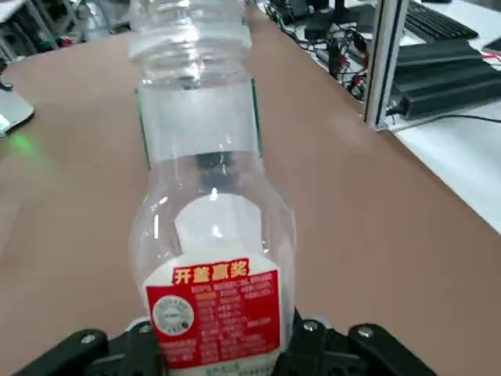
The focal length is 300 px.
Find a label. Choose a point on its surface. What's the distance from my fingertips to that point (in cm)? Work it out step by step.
Where the fingertips would meet: pixel (234, 295), depth ≈ 15.6 cm
Label: pixel (218, 312), depth ≈ 8.9 cm
Forward = object depth − fingertip depth = 8.9 − 15.6 = -6.7 cm
Right of the fingertips ≈ -0.1 cm
Down from the fingertips ≈ -1.8 cm
Distance = √(forward² + right² + down²) = √((-6.7)² + (-0.1)² + (-1.8)²) = 6.9 cm
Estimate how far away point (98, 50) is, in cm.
133.8
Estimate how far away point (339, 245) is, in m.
0.507
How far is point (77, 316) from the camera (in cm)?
48.4
